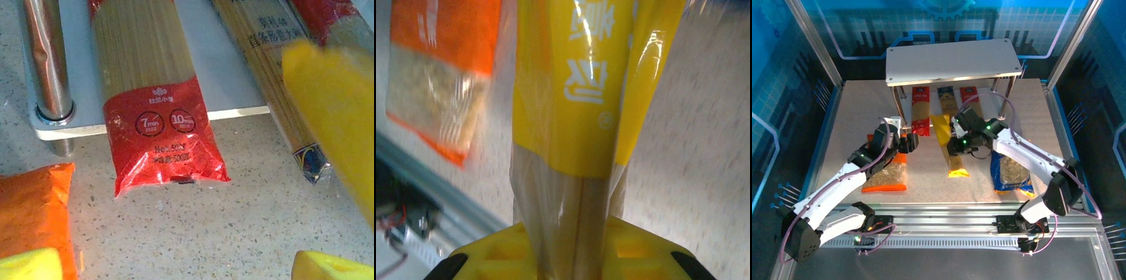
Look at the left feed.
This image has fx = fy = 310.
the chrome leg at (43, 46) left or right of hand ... Left.
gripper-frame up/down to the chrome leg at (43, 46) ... 50 mm up.
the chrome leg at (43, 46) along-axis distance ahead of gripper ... 109 mm.
